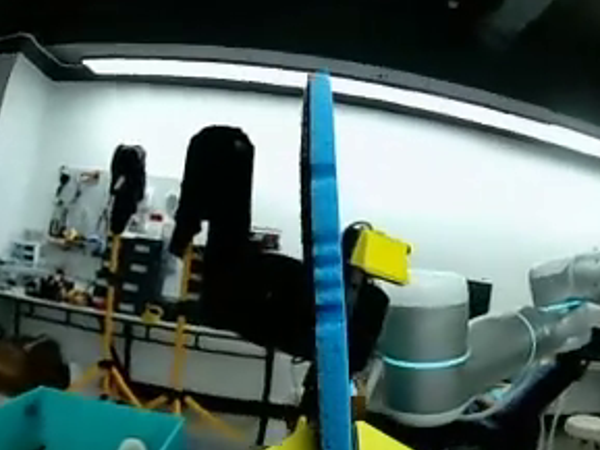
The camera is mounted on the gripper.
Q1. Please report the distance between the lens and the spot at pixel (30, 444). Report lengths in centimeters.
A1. Roughly 58.6 centimeters.

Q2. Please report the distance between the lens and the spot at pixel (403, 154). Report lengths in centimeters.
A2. Roughly 335.3 centimeters.

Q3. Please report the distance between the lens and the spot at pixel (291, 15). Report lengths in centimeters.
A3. Roughly 306.5 centimeters.

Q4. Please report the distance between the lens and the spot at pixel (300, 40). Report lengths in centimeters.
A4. Roughly 306.7 centimeters.

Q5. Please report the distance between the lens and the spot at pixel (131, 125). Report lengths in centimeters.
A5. Roughly 339.9 centimeters.

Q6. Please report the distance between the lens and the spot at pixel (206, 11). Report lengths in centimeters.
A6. Roughly 306.3 centimeters.

